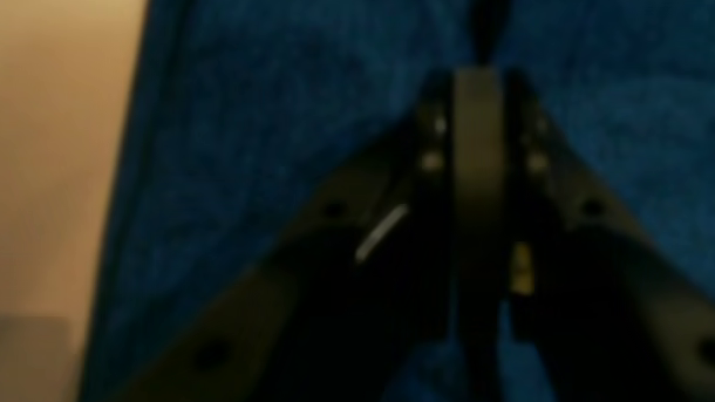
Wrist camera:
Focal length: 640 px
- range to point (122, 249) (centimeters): 14.8
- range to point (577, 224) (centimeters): 7.9
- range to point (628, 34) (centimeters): 15.4
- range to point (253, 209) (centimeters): 14.9
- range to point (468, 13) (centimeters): 15.4
